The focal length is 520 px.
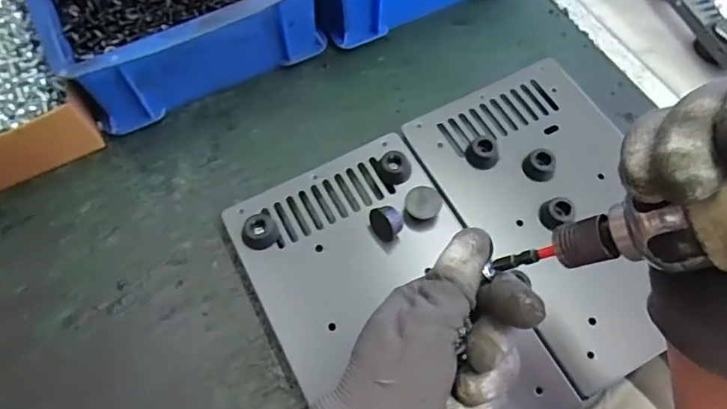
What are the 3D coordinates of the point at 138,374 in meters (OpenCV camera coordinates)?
(-0.149, 0.113, 0.342)

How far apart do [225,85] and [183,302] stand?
190 mm

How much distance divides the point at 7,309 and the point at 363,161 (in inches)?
10.71

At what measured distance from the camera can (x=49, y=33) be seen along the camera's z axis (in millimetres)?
360

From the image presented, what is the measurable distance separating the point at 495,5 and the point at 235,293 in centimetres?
35.0

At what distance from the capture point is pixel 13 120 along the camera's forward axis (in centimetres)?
36.6

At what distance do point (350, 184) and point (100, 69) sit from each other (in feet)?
0.64

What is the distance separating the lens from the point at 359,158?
39.5 cm

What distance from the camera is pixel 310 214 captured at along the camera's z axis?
377 mm

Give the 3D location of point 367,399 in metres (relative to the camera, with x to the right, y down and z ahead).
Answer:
(0.002, 0.082, 0.217)

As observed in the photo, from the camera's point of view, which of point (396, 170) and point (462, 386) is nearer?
point (462, 386)

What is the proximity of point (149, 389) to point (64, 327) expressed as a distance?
0.08m

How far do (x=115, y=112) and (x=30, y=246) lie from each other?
0.387 feet

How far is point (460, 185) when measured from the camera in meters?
0.39

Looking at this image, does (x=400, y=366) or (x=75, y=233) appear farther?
(x=75, y=233)

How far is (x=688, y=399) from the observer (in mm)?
229

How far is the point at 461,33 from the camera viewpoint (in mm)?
469

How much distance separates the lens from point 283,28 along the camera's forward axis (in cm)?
41.3

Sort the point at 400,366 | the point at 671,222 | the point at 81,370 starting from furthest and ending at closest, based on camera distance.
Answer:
the point at 81,370 → the point at 400,366 → the point at 671,222

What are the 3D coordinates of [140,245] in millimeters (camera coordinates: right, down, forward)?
(-166, 31, 382)

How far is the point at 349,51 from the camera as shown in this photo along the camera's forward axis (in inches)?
18.03

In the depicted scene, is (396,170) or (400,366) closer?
(400,366)

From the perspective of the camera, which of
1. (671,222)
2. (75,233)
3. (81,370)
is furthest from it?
(75,233)
